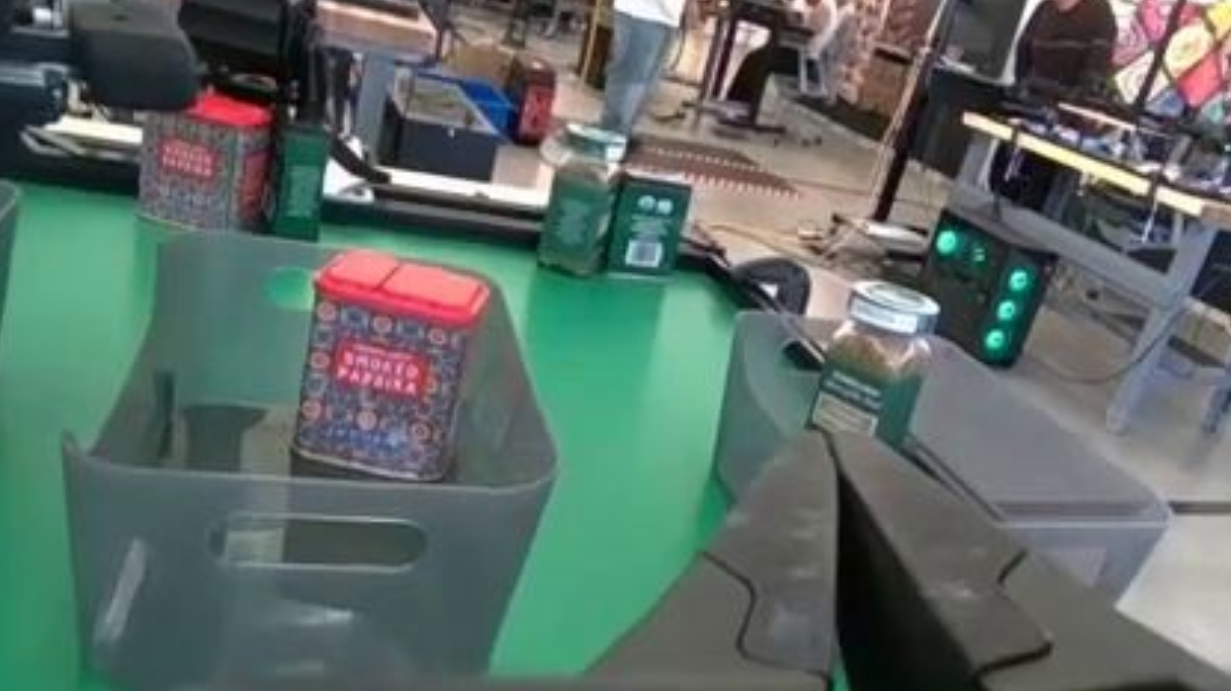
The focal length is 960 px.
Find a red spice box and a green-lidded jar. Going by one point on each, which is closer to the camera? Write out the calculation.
Red spice box: pixel (401, 309), depth ~ 35.2 cm
Green-lidded jar: pixel (867, 381), depth ~ 48.8 cm
Comparison: 35.2 < 48.8
Closer to the camera: red spice box
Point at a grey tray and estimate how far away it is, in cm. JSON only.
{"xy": [307, 538], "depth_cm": 28.4}
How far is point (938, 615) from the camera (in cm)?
6.6
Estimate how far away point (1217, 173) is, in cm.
320.9
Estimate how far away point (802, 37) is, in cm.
457.1
